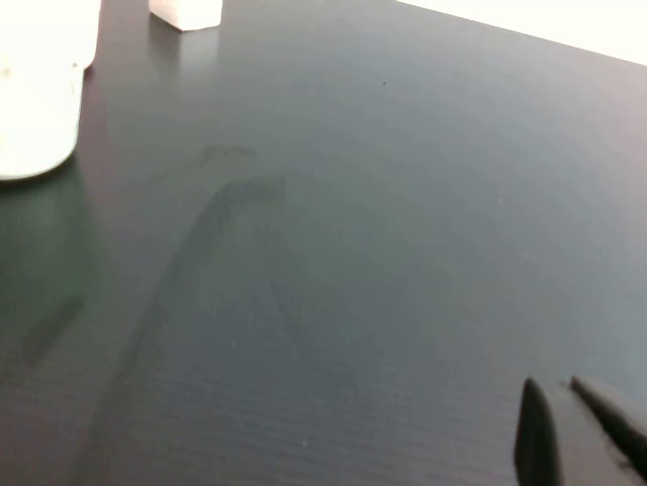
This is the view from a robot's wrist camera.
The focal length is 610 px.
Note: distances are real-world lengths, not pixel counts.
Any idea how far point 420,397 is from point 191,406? 71 millimetres
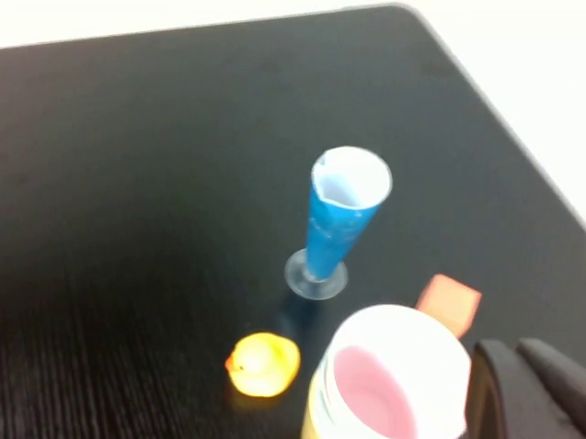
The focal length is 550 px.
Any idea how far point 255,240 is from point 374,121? 214 millimetres
